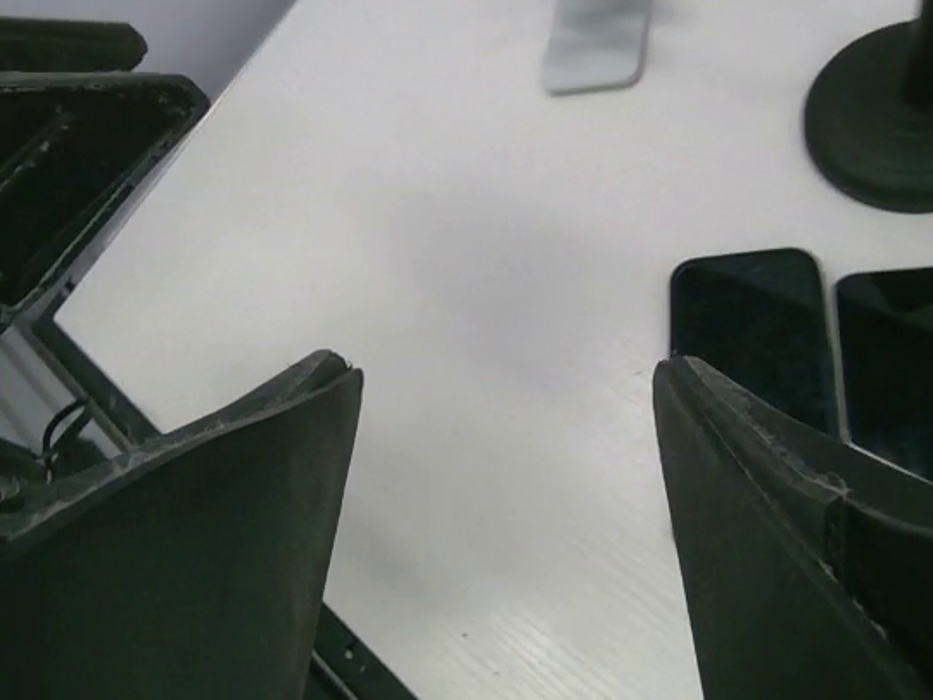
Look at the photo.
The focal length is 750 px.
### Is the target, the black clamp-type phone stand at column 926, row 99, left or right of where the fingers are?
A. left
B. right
B

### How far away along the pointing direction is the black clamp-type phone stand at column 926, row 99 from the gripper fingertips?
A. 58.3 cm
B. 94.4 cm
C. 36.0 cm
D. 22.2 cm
D

